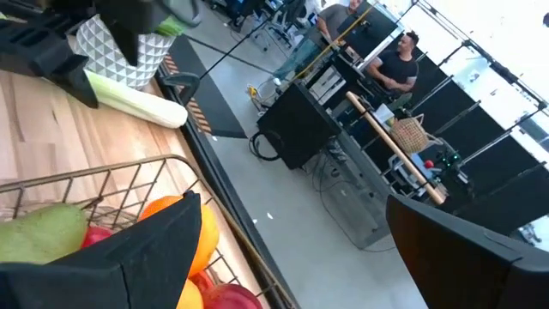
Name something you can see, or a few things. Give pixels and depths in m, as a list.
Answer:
- table (129, 133): 0.444 m
- green pear (42, 229): 0.154 m

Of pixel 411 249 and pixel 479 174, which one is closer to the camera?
pixel 411 249

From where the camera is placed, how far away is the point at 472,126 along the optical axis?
3.348 m

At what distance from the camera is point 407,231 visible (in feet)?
0.305

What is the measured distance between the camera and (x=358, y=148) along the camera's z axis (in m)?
2.662

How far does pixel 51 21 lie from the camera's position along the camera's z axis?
22.3 cm

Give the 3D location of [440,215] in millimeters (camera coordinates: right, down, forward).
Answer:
(51, 18, 84)

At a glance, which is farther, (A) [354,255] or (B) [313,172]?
(B) [313,172]

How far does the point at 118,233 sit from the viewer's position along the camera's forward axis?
0.071 meters

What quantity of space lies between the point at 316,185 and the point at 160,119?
2.443m

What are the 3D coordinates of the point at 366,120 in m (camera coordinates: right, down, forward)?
(0.846, -0.320, 2.493)

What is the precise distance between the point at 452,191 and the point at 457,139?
126.5cm

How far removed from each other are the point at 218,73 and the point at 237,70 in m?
0.477

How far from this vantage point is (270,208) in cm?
204.5

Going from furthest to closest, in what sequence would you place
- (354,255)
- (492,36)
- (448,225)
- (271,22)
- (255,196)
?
(271,22), (492,36), (354,255), (255,196), (448,225)

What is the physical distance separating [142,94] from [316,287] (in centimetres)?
175.3

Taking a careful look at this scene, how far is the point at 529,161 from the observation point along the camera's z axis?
3170 millimetres

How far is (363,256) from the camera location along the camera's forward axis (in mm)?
2506
